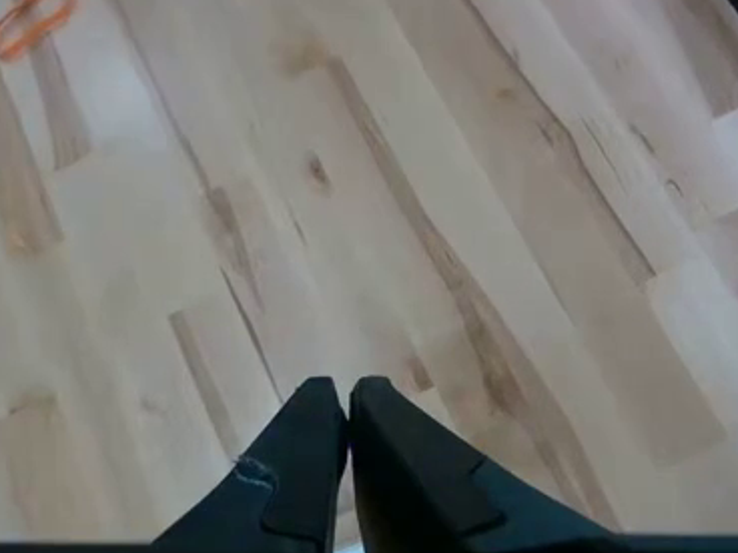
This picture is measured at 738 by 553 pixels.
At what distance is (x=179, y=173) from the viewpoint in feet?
1.402

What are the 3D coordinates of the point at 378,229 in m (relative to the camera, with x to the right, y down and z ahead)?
(0.004, -0.029, 0.414)

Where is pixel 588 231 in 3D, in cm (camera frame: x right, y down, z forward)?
(13.0, -2.7, 41.0)

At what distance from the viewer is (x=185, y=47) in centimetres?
44.8

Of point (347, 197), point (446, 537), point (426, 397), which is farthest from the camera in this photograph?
point (347, 197)

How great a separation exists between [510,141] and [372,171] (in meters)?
0.088

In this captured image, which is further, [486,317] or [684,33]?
[684,33]

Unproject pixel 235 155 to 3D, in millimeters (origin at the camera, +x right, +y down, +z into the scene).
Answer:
(-89, -81, 429)

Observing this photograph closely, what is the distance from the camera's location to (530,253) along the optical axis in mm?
408

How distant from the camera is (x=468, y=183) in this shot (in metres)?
0.419

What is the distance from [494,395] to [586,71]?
0.701ft

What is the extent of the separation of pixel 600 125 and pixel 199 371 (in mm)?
293

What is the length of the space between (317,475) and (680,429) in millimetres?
367

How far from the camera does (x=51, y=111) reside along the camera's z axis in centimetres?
44.1

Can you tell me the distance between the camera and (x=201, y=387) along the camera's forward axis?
0.395m

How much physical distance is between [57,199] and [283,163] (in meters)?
0.158

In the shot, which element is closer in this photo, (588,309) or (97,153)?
(588,309)

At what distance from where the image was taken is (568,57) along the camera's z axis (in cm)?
43.6

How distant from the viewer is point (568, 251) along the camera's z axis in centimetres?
40.8

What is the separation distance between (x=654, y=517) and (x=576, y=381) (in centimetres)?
8.4

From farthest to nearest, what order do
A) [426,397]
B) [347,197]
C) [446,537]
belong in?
1. [347,197]
2. [426,397]
3. [446,537]

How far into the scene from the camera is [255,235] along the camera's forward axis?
1.365 feet
